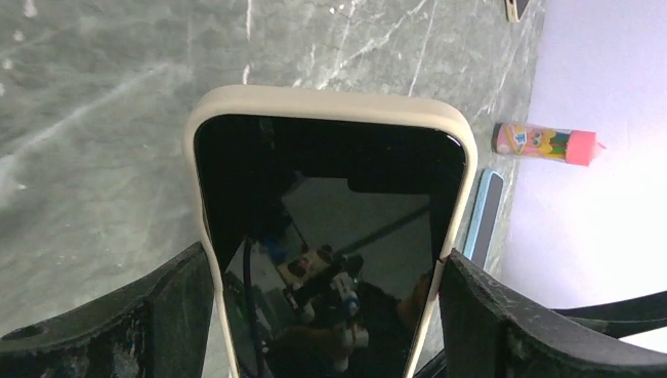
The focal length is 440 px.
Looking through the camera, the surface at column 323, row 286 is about 141 mm away.
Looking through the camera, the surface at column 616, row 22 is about 676 mm away.
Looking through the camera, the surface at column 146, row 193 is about 208 mm away.
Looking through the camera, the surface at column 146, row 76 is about 198 mm away.
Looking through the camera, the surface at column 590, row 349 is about 62 mm away.
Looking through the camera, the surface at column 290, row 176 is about 117 mm away.
